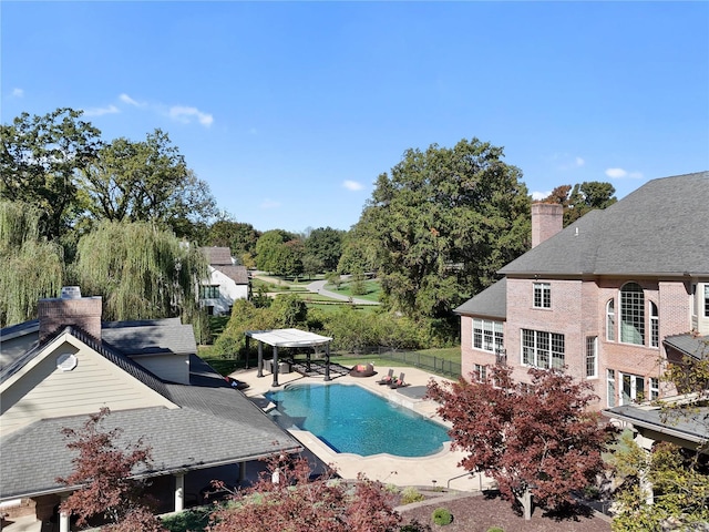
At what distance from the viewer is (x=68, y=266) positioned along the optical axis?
87.8 feet

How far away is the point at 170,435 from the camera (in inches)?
469

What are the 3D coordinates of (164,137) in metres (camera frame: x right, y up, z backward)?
(-15.26, 10.28, -39.00)

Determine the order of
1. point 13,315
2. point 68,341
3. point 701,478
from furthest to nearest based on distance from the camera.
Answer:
point 13,315, point 68,341, point 701,478

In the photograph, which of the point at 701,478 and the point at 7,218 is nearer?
the point at 701,478

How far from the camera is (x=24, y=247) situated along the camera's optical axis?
2558 cm

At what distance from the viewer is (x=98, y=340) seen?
14766mm

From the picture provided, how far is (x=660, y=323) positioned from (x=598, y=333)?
2926 millimetres

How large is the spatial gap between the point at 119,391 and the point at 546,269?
17.6m

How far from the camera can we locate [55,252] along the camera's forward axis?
87.0 feet

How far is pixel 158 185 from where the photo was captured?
38219 millimetres

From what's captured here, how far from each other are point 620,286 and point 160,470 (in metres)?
18.2

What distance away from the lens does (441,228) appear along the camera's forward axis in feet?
122

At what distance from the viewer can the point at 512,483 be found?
10.4 metres

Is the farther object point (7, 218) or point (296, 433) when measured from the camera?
point (7, 218)

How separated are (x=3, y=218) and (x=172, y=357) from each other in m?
15.6

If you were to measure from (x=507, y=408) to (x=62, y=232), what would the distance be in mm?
38586

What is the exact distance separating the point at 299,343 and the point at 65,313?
1348 cm

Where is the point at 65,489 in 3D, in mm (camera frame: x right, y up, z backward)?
(-5699, -4408, -9586)

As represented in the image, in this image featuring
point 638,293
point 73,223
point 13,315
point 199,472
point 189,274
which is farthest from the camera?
point 73,223

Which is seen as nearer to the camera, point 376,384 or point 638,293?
point 638,293

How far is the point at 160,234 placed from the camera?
2980cm

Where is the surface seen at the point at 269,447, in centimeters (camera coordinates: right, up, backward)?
(-212, -452, -1212)
